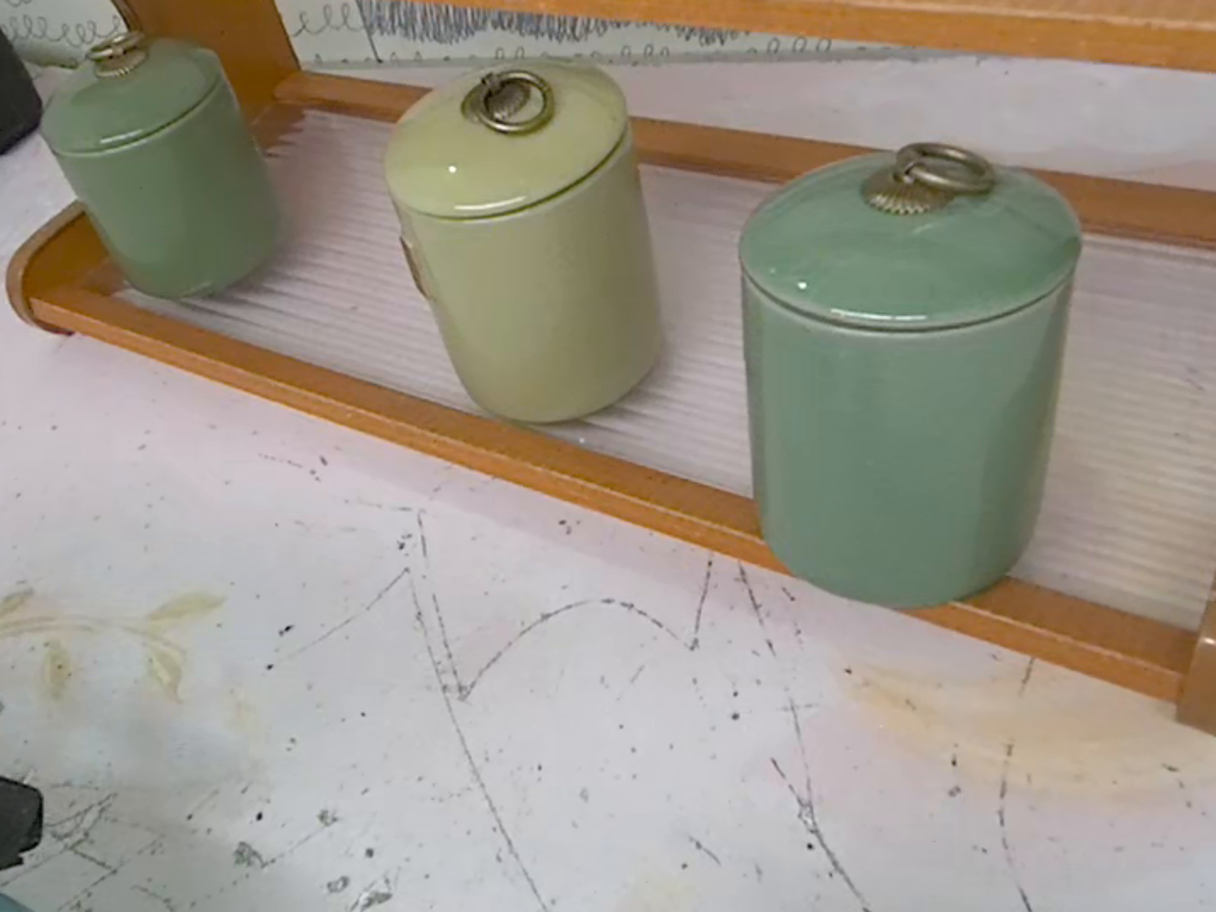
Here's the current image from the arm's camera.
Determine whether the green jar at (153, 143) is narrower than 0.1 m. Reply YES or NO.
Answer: YES
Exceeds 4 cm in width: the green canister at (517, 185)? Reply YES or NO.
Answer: YES
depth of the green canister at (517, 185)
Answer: The depth is 33.4 cm.
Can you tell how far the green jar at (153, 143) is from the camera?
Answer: That's 43.9 cm.
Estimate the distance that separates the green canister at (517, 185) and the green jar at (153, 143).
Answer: I'd say 18.4 cm.
